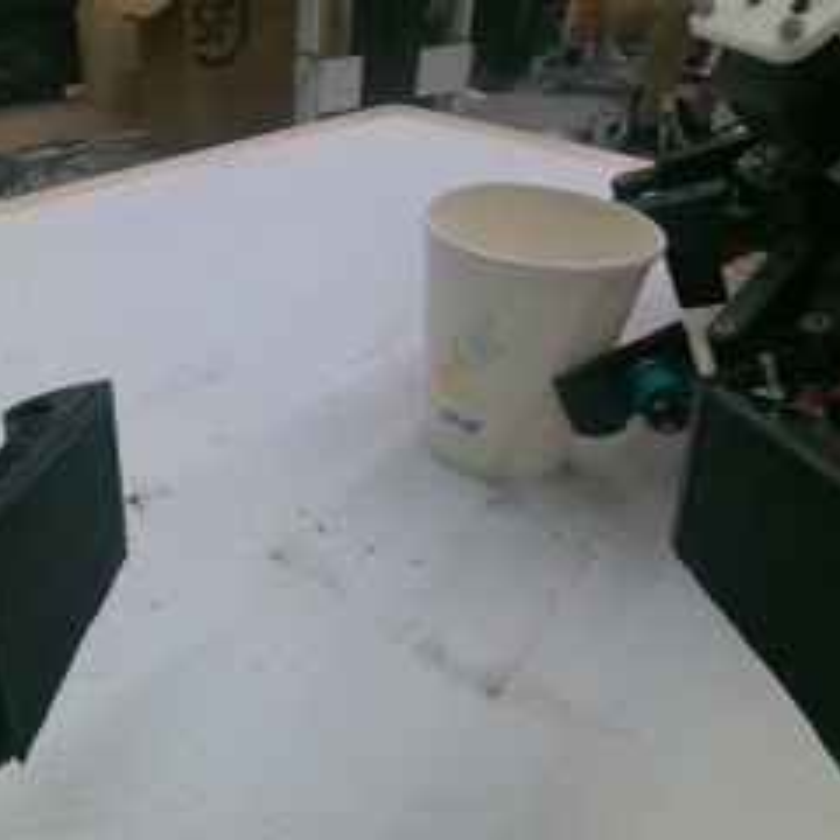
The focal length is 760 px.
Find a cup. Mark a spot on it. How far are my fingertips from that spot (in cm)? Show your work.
Where the fingertips would meet: pixel (397, 470), depth: about 11.4 cm
Cup: pixel (572, 239), depth: about 25.4 cm
Forward = object depth - fingertip depth = 25.4 - 11.4 = 14.0 cm
Right of the fingertips: about 7.0 cm
Down from the fingertips: about -6.8 cm
Total distance = sqrt(forward^2 + right^2 + down^2) = sqrt(14.0^2 + 7.0^2 + (-6.8)^2) = 17.1 cm
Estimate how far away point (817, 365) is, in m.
0.203
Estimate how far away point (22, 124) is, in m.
2.502
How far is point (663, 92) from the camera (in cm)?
270.1
